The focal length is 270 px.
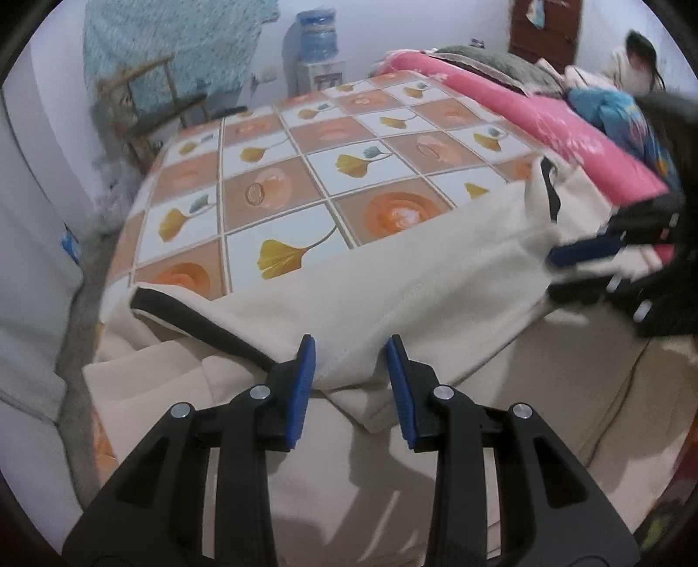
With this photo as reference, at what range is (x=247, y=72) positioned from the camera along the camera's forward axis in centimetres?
126.2

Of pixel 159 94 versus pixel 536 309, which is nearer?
pixel 536 309

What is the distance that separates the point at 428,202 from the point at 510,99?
0.361 m

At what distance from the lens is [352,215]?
21.8 cm

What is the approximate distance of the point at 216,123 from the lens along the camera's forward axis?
15.00 inches

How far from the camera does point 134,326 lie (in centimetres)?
13.1

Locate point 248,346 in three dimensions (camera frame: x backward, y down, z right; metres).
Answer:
(-0.123, 0.034, -0.051)

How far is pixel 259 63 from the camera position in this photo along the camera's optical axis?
127.4cm

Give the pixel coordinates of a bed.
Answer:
(582, 138)

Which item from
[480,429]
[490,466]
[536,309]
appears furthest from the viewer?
[536,309]

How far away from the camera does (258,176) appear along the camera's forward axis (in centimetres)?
26.3

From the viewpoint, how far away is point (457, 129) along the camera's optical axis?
0.318 metres

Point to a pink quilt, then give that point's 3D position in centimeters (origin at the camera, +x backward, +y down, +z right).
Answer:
[514, 109], at (-33.2, -29.4, 28.4)

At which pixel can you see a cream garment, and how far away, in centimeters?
(392, 279), 15.2 centimeters

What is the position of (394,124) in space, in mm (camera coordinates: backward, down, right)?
(-326, -213, 59)

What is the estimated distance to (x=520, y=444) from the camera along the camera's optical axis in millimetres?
51

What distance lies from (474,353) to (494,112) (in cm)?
43.1

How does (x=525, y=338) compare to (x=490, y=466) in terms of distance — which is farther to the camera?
(x=525, y=338)

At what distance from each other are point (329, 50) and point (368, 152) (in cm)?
162.5
